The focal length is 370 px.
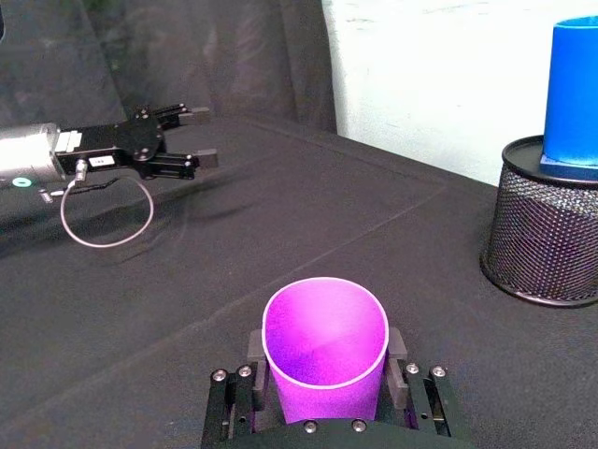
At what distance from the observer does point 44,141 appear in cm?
33.9

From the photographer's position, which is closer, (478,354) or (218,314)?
(478,354)

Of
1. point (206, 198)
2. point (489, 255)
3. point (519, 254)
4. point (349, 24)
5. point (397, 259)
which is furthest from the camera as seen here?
point (349, 24)

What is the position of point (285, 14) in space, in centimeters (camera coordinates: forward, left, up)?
(80.8, 2.8, 46.6)

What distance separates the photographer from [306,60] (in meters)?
0.873

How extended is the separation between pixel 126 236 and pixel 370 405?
0.365m

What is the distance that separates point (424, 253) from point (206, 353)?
20.4 centimetres

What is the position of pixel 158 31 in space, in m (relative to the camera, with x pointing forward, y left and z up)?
(0.736, 0.282, 0.391)

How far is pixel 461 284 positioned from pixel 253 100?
0.722 meters

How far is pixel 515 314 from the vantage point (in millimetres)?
259

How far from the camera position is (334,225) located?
39.3cm

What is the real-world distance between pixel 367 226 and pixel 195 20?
0.632 m

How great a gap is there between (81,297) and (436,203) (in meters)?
0.371

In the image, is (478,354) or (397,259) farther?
(397,259)

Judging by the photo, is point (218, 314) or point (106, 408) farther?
point (218, 314)

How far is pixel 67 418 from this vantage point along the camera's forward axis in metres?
0.235

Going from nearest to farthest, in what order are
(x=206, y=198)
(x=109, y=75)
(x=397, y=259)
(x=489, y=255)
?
(x=489, y=255), (x=397, y=259), (x=206, y=198), (x=109, y=75)

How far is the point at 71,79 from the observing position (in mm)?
675

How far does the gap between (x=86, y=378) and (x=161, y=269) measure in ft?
0.401

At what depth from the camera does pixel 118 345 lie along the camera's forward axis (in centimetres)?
28.4

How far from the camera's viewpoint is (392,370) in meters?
0.145

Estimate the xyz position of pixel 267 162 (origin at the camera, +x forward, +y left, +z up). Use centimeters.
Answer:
(57.1, 4.7, 9.7)

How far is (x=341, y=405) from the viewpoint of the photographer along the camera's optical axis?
0.141 metres
